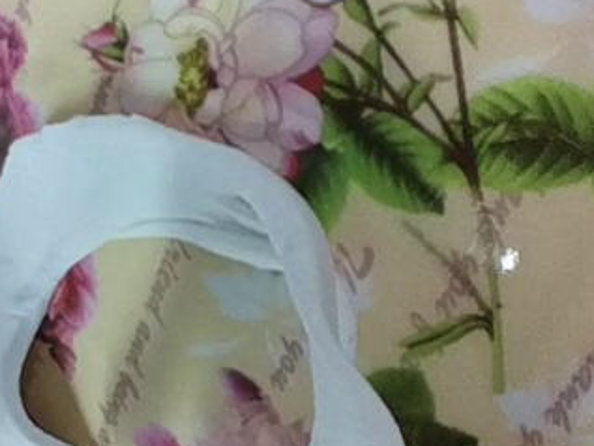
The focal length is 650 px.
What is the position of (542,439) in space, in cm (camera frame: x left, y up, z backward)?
(-3.4, -2.8, -7.9)

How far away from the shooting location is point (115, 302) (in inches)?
4.08

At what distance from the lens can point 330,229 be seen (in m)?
0.086

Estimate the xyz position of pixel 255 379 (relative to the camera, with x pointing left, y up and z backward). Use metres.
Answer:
(0.006, -0.023, -0.095)

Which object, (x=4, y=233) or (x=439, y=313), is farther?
(x=4, y=233)

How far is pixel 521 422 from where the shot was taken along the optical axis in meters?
0.080

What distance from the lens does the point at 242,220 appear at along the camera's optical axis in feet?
0.294

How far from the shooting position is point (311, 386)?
0.301 feet

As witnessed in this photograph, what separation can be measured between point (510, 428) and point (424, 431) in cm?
1.2

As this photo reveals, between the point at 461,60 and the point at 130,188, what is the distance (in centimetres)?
5.1

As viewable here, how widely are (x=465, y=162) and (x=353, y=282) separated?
0.072 feet

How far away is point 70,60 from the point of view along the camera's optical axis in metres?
0.097

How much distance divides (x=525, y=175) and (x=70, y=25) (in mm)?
71

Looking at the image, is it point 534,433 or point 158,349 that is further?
point 158,349

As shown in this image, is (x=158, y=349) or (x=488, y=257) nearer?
(x=488, y=257)

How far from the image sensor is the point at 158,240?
0.318 ft

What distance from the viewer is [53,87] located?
100 millimetres

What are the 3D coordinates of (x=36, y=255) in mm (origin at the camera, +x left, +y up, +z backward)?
(45, -5, -105)

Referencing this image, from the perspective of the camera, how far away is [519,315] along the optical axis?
0.255ft

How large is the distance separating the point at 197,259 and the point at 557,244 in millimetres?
51
